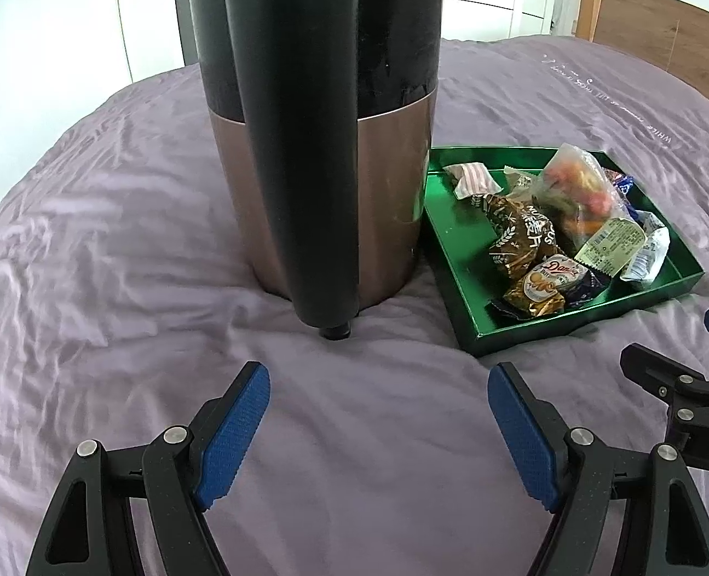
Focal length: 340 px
The spot at pixel <437, 303> or the spot at pixel <574, 381>, farther from camera?
Answer:
spot at pixel <437, 303>
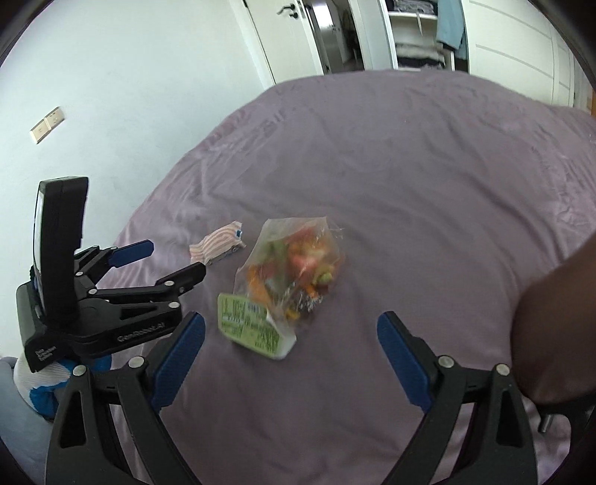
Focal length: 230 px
The spot at pixel <293, 131> or the spot at pixel <240, 190>, farther from camera?
Answer:
spot at pixel <293, 131>
